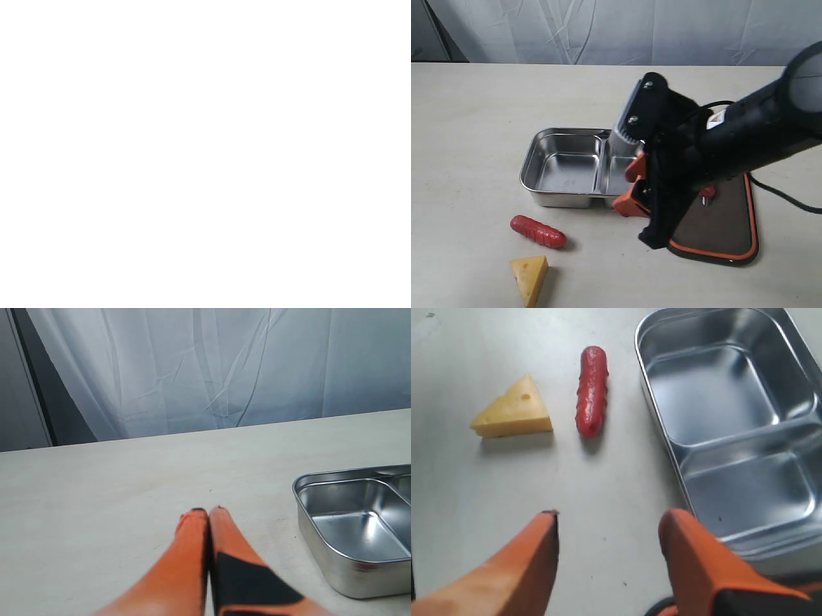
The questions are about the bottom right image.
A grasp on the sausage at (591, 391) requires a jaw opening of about 3 cm.
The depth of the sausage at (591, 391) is 30 cm.
